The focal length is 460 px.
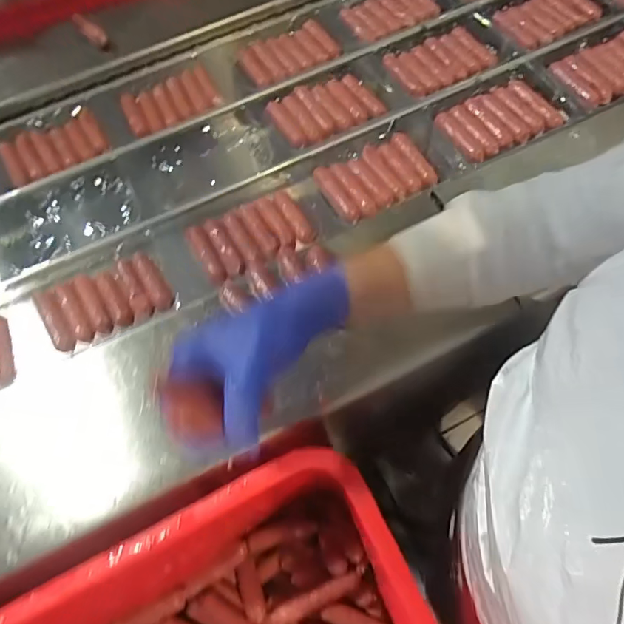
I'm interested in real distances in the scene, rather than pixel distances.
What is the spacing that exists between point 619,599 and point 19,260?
2.141 feet

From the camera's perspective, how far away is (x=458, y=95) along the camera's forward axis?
2.047ft

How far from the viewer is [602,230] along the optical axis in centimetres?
30.8

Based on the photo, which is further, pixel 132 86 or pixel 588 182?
pixel 132 86

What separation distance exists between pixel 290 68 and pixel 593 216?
52.4 cm

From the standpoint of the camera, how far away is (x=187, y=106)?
66.5 centimetres

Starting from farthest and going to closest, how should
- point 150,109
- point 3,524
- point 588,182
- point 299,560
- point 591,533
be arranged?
1. point 150,109
2. point 299,560
3. point 3,524
4. point 588,182
5. point 591,533

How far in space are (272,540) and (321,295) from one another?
0.330 metres

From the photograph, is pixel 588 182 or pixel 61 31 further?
pixel 61 31

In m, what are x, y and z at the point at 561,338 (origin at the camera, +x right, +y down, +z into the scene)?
(0.124, 0.013, 0.230)

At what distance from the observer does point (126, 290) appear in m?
0.538

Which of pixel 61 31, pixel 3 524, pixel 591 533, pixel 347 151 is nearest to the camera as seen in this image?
pixel 591 533

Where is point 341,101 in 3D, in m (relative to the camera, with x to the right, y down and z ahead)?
(0.040, -0.289, 0.636)

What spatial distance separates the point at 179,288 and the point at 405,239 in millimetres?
348

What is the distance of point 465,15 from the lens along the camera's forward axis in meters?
0.686

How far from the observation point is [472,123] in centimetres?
60.3

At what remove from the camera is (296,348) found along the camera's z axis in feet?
1.172

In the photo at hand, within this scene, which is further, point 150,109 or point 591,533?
point 150,109

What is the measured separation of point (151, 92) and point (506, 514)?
0.694 metres

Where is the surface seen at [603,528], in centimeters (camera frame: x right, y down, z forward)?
(10.6, 7.9, 16.9)

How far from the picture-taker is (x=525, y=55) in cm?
63.4

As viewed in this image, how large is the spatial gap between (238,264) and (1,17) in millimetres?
744

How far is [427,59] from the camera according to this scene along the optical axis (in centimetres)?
65.9
